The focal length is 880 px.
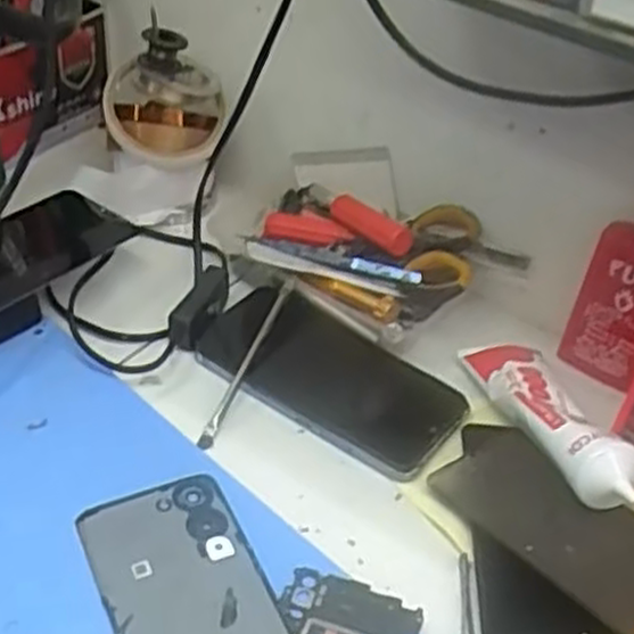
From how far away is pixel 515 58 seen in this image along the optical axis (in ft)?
1.587

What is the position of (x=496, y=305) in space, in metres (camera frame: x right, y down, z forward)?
(0.120, -0.007, 0.593)

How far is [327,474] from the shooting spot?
1.547 feet

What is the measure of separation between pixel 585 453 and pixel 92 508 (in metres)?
0.245

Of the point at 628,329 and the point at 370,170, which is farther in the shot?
the point at 370,170

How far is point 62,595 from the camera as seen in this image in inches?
15.35

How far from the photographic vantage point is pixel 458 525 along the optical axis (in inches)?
17.68

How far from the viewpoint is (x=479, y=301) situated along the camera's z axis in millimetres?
593

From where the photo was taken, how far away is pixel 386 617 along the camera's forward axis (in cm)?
40.1

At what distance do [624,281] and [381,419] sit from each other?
0.295 meters

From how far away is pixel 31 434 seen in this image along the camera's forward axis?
0.460m

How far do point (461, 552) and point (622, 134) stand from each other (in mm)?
247

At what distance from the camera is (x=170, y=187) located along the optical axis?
597mm

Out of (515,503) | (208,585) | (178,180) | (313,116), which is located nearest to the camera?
(208,585)

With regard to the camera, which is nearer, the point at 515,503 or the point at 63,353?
the point at 515,503

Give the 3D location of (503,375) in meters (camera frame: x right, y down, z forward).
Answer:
(0.107, 0.034, 0.508)

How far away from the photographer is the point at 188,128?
1.922ft

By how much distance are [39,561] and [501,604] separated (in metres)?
0.221

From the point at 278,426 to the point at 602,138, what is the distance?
24.5 centimetres

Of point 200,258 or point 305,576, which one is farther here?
point 200,258

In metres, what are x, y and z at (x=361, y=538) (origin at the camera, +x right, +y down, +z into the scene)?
(0.023, 0.113, 0.443)

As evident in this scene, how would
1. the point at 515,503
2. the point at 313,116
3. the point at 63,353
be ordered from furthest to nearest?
the point at 313,116, the point at 63,353, the point at 515,503

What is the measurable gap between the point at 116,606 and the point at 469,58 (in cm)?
33.7
